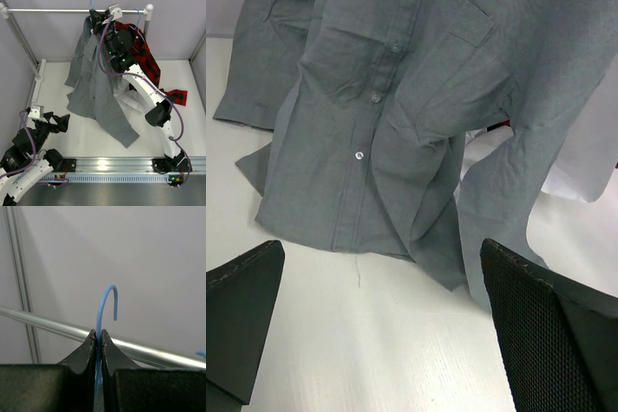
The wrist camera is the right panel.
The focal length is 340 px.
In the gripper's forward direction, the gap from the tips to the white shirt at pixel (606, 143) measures 27.9 cm.
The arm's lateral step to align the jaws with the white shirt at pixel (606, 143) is 31.0 cm to the right.
